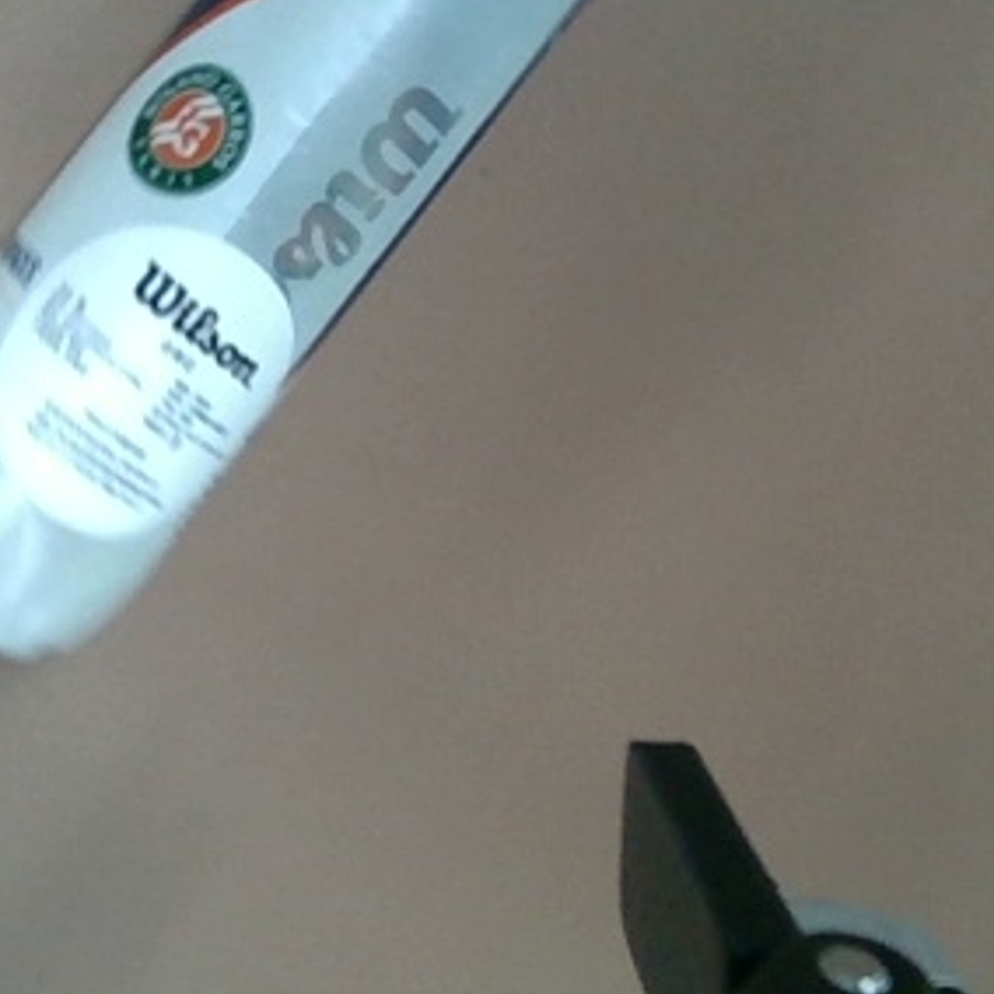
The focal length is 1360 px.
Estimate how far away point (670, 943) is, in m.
0.130
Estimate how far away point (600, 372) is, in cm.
40.1
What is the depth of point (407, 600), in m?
0.399
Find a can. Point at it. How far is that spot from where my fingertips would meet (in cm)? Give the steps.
Where the fingertips would meet: pixel (227, 821), depth ~ 16.4 cm
Can: pixel (33, 460), depth ~ 29.3 cm
Forward = object depth - fingertip depth = 29.3 - 16.4 = 12.9 cm
Right of the fingertips ~ -5.0 cm
Down from the fingertips ~ -3.0 cm
Total distance = sqrt(forward**2 + right**2 + down**2) = sqrt(12.9**2 + (-5.0)**2 + (-3.0)**2) = 14.2 cm
